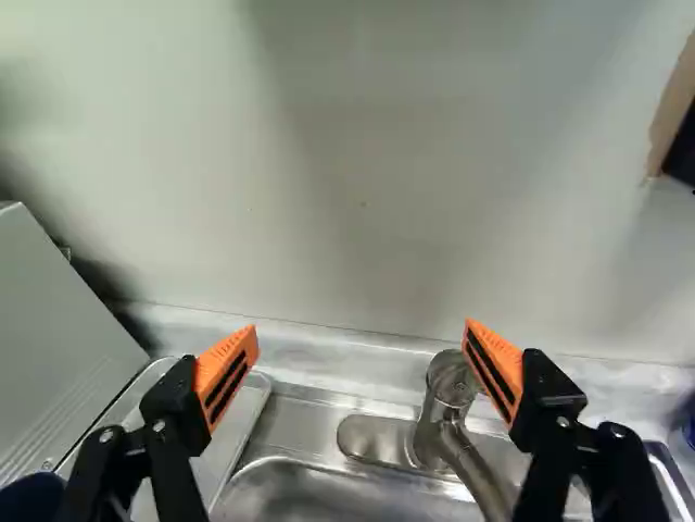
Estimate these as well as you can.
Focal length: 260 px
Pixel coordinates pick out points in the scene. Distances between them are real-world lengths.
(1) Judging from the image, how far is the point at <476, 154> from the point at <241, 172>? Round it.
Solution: 0.23 m.
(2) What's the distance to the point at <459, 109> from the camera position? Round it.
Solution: 0.21 m.
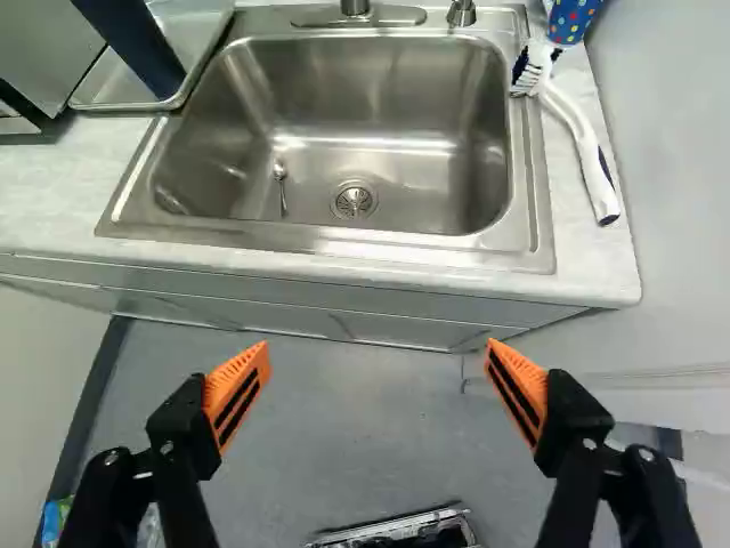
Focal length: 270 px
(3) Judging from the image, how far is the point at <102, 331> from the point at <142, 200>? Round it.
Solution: 1.17 m.
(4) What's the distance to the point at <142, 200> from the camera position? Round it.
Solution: 0.39 m.
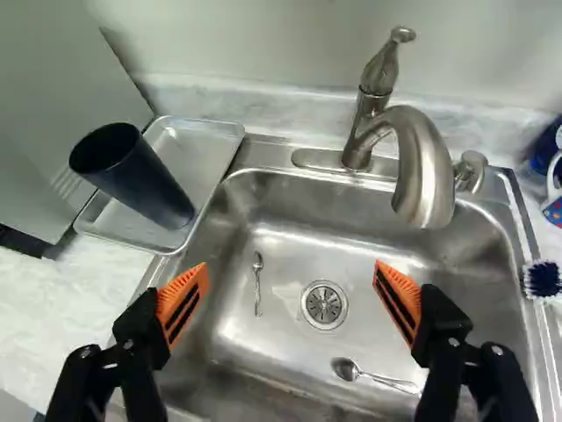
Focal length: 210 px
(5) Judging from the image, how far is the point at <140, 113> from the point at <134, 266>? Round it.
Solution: 0.34 m.
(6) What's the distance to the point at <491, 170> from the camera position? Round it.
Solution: 0.41 m.
